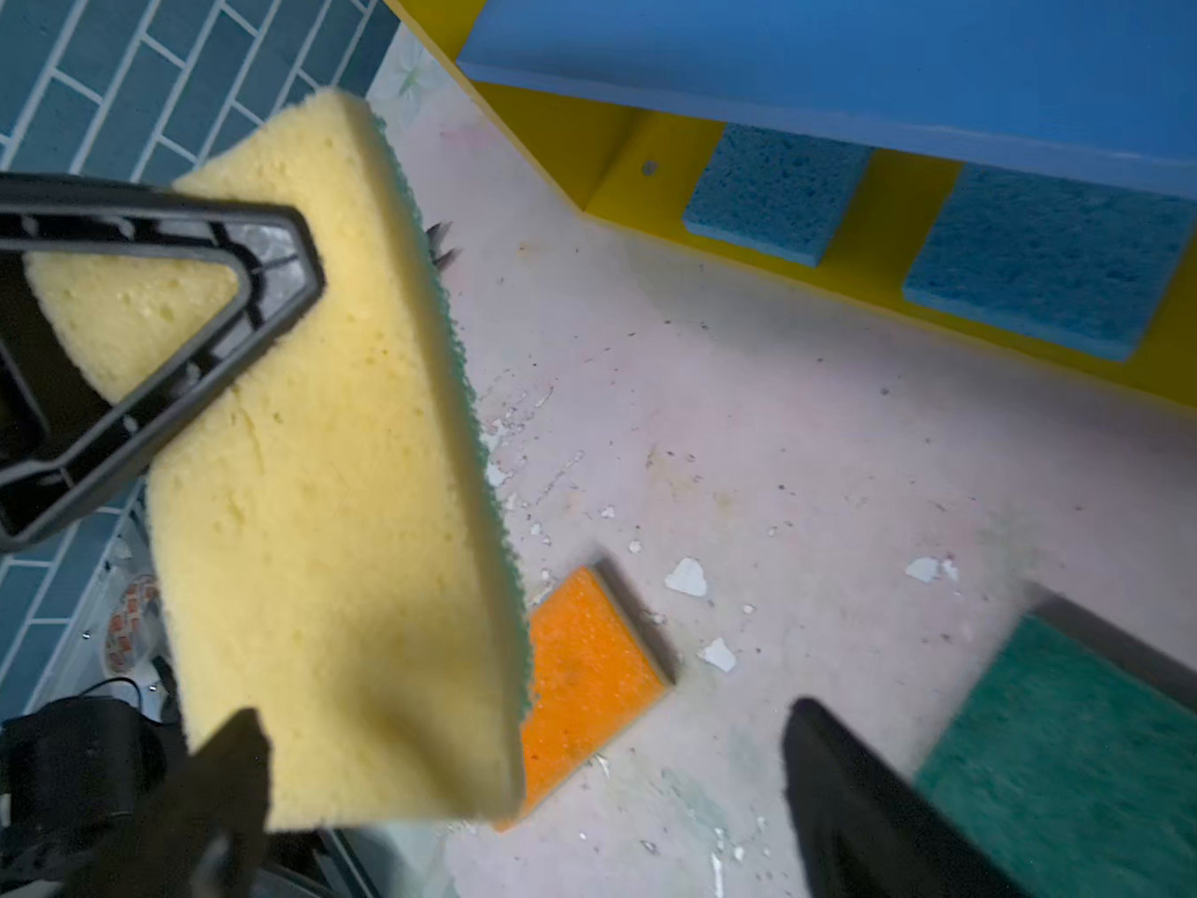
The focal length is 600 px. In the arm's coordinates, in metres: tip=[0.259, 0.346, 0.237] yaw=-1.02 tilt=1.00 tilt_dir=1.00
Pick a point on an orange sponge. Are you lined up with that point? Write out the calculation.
Orange sponge: pixel (599, 679)
Where the gripper would land if it went straight down: (509, 732)
Offset right in the image ≈ -0.084 m (measured in the arm's xy plane; from this camera angle, the point appears right of the landing spot)
Offset up in the image ≈ 0.000 m
Image right, in the arm's axes = (cos(yaw), sin(yaw)) = (cos(-1.02), sin(-1.02)) = (0.523, -0.852)
Image up, in the arm's axes = (-sin(yaw), cos(yaw)) = (0.852, 0.523)
Move = offset right · image right + offset up · image up = -0.084 · (0.523, -0.852) + 0.000 · (0.852, 0.523) = (-0.044, 0.072) m
Goal = tip + move = (0.259, 0.346) + (-0.044, 0.072) = (0.215, 0.418) m
Distance to move = √((-0.044)² + 0.072²) = 0.084 m
Lined up (within 0.02 m)? 0.084 ≥ 0.02, so no
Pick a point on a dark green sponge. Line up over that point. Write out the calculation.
Dark green sponge: pixel (1104, 793)
Where the gripper would land if it went straight down: (509, 732)
Offset right in the image ≈ 0.095 m
Offset up in the image ≈ -0.031 m
Image right, in the arm's axes = (cos(yaw), sin(yaw)) = (cos(-1.02), sin(-1.02)) = (0.523, -0.852)
Image up, in the arm's axes = (-sin(yaw), cos(yaw)) = (0.852, 0.523)
Move = offset right · image right + offset up · image up = 0.095 · (0.523, -0.852) + (-0.031) · (0.852, 0.523) = (0.023, -0.097) m
Goal = tip + move = (0.259, 0.346) + (0.023, -0.097) = (0.282, 0.249) m
Distance to move = √(0.023² + (-0.097)²) = 0.100 m
Lined up before moving (within 0.02 m)? 0.100 ≥ 0.02, so no
